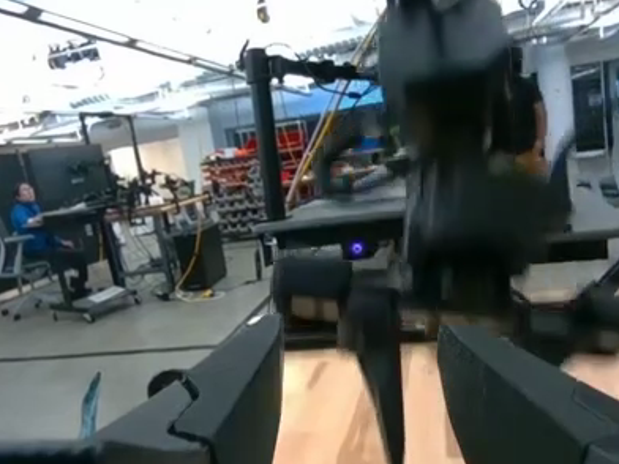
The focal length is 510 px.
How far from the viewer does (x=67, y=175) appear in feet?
15.619

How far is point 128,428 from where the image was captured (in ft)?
0.199

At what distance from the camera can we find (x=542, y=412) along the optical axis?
0.212 ft

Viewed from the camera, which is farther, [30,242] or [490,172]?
[30,242]

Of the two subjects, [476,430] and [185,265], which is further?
[185,265]

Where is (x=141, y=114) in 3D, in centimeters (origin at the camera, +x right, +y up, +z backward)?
(-167.3, 117.1, -513.3)

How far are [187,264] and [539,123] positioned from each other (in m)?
4.330

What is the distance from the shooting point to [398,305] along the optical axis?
0.242 m

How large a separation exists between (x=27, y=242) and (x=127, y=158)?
1.214 metres

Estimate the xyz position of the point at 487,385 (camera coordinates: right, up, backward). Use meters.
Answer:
(0.028, -0.024, -0.079)

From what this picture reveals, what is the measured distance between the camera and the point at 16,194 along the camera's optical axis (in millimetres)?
4748

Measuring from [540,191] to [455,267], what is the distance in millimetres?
51

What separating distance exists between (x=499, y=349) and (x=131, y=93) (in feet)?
18.133

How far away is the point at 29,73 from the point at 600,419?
5803mm

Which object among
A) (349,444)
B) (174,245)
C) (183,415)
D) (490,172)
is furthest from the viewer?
(174,245)

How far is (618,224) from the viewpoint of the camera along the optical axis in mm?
1219

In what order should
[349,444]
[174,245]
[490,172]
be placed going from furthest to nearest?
[174,245] → [349,444] → [490,172]

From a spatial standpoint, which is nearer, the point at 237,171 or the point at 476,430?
the point at 476,430

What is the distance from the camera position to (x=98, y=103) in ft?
16.763

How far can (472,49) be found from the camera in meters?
0.212

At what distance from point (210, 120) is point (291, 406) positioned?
480.0 centimetres

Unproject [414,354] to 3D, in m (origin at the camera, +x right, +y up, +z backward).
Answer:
(0.156, -0.182, -0.753)

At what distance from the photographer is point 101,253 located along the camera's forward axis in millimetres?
4509
